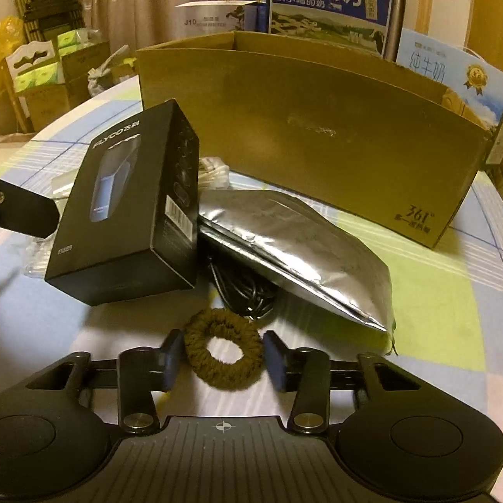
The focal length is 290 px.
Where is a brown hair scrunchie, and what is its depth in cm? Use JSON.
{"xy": [222, 324], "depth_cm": 16.8}
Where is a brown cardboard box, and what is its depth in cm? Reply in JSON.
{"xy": [343, 126], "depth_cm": 19.5}
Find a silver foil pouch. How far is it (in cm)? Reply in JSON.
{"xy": [267, 229], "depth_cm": 16.4}
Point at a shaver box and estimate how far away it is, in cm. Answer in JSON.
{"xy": [125, 236], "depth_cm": 12.8}
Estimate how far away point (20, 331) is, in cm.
16.8
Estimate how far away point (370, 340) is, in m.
0.169
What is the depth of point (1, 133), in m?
1.123
